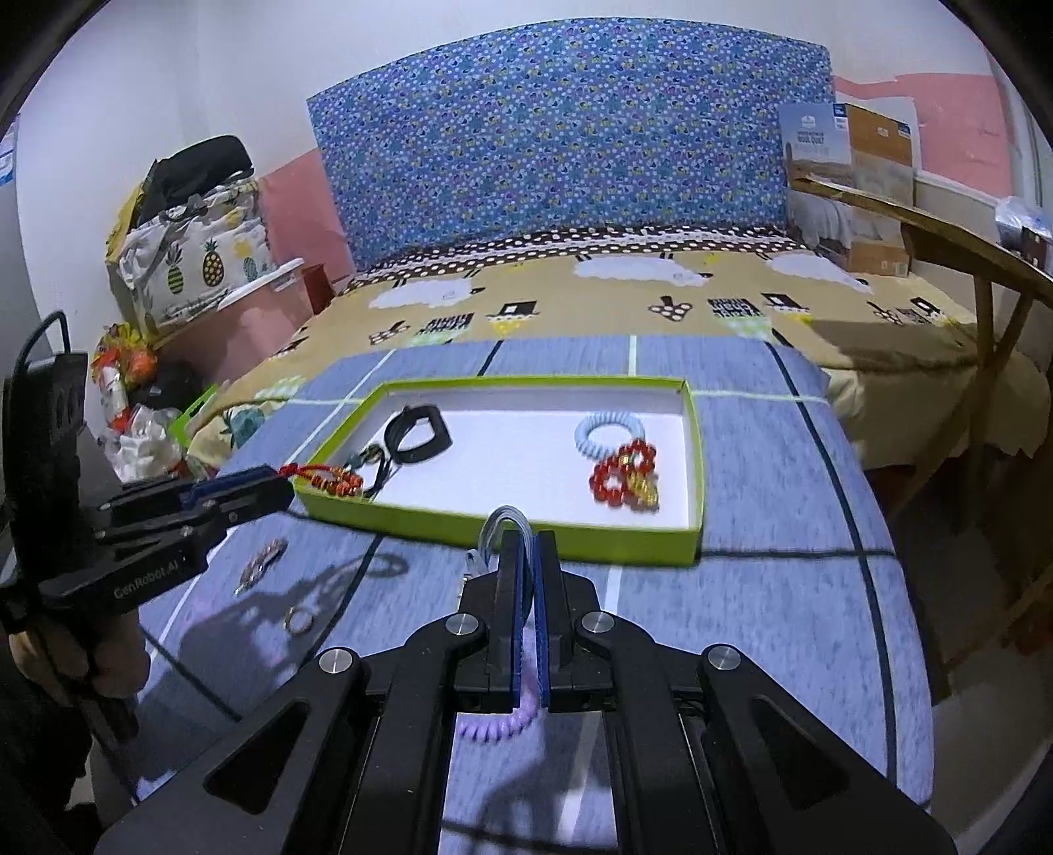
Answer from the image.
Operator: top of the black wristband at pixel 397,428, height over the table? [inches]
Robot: 0.7 inches.
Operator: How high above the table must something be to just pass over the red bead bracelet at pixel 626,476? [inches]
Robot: 0.9 inches.
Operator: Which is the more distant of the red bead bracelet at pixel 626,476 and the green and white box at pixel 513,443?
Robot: The green and white box.
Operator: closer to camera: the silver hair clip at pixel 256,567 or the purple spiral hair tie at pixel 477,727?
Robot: The purple spiral hair tie.
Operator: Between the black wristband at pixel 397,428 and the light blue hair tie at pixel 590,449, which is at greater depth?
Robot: The black wristband.
